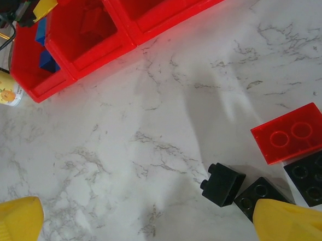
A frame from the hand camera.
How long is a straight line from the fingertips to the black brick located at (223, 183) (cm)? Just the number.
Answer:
10.4
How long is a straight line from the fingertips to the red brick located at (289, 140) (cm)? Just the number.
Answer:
13.2
